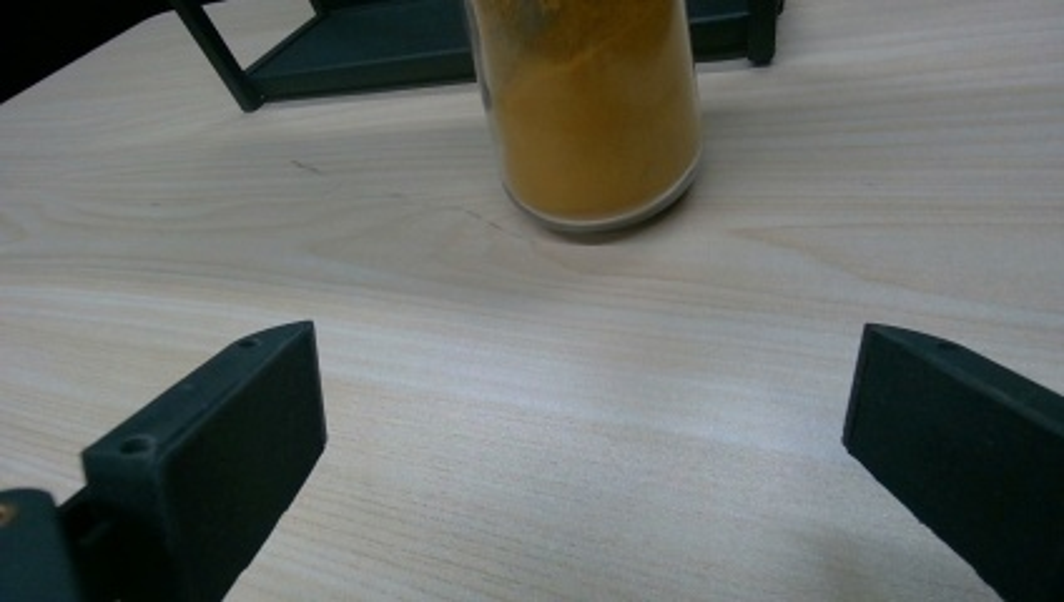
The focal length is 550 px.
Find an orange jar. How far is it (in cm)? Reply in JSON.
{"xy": [590, 114], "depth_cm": 21.8}
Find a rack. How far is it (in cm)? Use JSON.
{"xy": [365, 51], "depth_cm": 43.0}
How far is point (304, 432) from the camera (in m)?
0.086
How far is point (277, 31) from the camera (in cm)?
56.7
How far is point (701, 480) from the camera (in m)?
0.169
